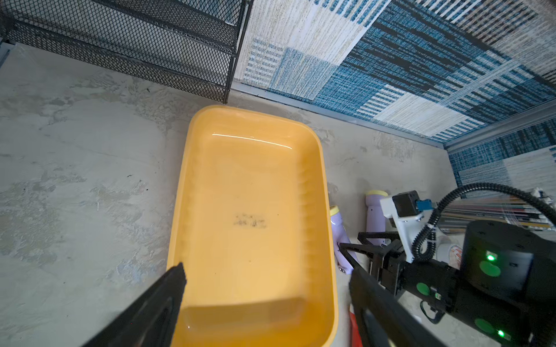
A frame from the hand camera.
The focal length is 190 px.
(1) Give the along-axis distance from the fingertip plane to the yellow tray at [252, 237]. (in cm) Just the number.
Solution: 19.6
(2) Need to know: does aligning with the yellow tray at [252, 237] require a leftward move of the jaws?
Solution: yes
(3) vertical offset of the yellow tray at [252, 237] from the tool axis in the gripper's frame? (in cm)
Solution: down: 17.2
